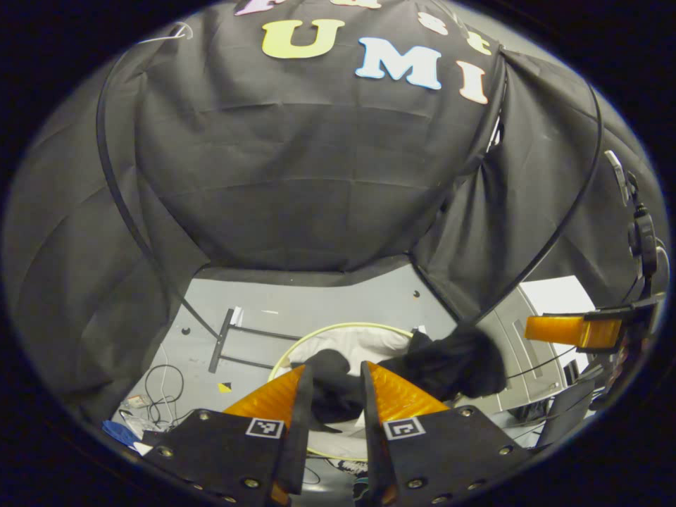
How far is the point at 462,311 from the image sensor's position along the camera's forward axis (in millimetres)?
1022

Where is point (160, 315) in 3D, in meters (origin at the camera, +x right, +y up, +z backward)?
(-0.827, -0.327, -0.767)

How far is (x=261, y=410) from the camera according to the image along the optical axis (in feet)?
0.270

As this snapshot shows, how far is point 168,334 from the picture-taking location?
2.546 feet

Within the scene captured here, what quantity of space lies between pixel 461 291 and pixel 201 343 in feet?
4.475

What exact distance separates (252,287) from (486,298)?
1268 mm

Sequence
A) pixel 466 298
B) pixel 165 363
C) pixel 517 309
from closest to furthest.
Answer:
pixel 517 309 → pixel 165 363 → pixel 466 298

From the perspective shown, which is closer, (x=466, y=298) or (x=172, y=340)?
(x=172, y=340)

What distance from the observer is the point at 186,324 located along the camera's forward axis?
0.835 m

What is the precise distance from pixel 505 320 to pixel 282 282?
1000 mm

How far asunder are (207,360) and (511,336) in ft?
3.646

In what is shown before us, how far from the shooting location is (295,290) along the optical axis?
3.535 ft

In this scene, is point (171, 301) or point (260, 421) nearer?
point (260, 421)

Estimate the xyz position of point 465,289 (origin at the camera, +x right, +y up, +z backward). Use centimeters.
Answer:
(73.2, -22.9, -113.2)

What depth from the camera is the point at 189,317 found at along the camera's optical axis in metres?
0.869

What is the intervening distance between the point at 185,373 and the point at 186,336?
0.685ft

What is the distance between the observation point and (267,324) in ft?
2.915

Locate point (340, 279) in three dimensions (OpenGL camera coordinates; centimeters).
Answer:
(1.3, -15.5, -118.1)

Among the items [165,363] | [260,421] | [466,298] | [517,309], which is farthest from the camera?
[466,298]

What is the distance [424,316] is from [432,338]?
139mm

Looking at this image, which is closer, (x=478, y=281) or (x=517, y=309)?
(x=517, y=309)

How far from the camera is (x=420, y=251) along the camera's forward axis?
130.3 centimetres

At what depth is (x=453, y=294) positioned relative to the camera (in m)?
1.114
